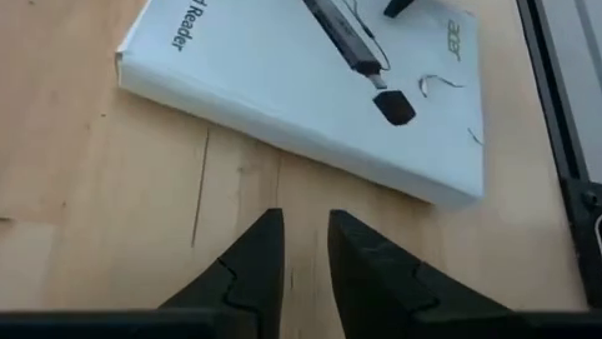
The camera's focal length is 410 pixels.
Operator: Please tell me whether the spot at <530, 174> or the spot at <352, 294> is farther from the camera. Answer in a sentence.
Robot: Comparing the spot at <530, 174> with the spot at <352, 294>, the object at greater depth is the spot at <530, 174>.
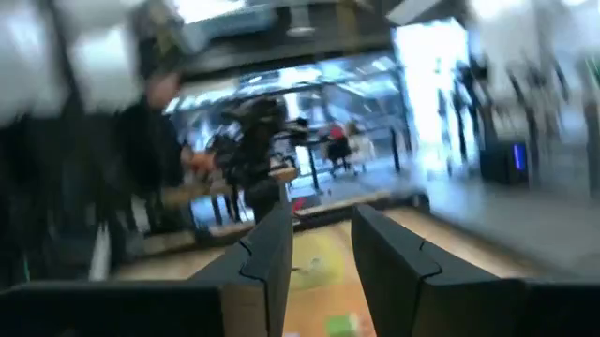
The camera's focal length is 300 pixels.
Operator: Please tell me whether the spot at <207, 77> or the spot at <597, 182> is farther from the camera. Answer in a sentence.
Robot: Comparing the spot at <207, 77> with the spot at <597, 182>, the object at greater depth is the spot at <207, 77>.
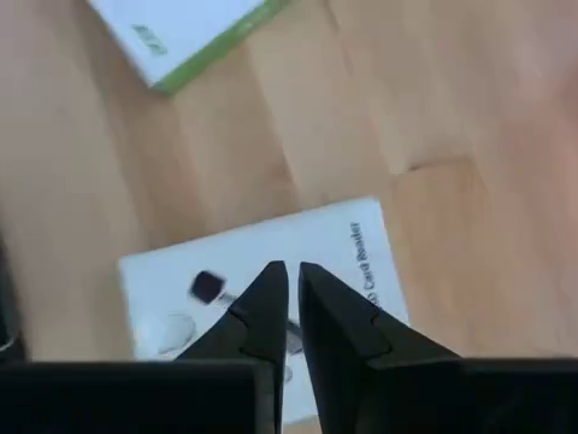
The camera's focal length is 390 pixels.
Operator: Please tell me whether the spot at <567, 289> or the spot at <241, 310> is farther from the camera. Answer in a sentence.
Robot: Comparing the spot at <567, 289> with the spot at <241, 310>, the object at greater depth is the spot at <567, 289>.
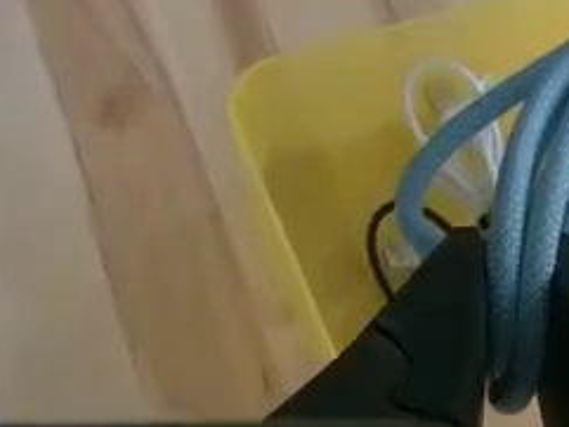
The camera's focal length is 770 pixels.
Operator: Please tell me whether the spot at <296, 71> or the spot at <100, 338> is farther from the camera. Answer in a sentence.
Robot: Comparing the spot at <296, 71> with the spot at <100, 338>, the object at greater depth is the spot at <296, 71>.
